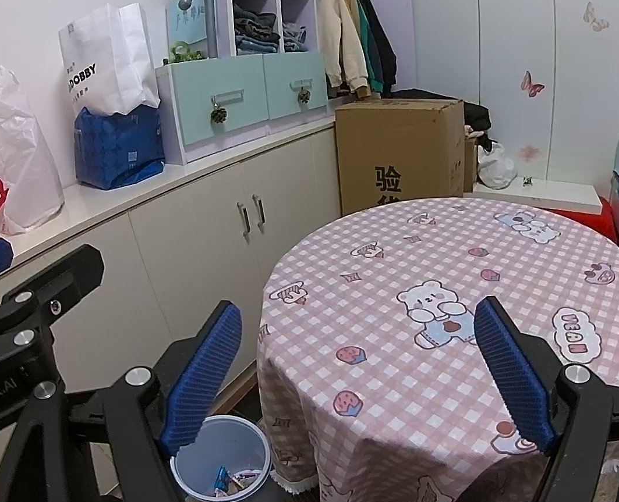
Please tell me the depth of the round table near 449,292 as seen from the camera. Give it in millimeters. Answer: Roughly 444 millimeters from the viewpoint.
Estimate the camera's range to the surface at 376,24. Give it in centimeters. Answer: I'd say 143.6 centimeters.
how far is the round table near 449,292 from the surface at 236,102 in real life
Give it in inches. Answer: Best guess: 36.6 inches.
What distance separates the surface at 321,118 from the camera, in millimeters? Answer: I'd estimate 1436 millimeters.
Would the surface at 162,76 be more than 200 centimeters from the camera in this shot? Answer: no
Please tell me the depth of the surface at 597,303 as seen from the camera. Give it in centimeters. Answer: Maybe 34.9 centimeters.
